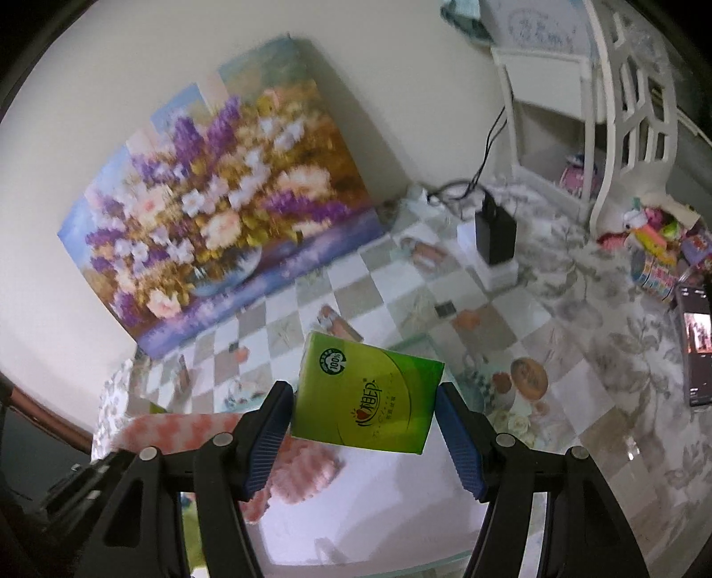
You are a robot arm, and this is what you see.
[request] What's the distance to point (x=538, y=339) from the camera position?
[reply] 10.5 in
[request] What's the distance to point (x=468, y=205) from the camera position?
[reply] 17.2 in
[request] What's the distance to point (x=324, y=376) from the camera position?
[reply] 4.2 in
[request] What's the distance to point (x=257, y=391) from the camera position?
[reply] 14.0 in
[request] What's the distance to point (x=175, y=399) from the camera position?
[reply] 16.1 in
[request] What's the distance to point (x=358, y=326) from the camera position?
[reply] 14.2 in
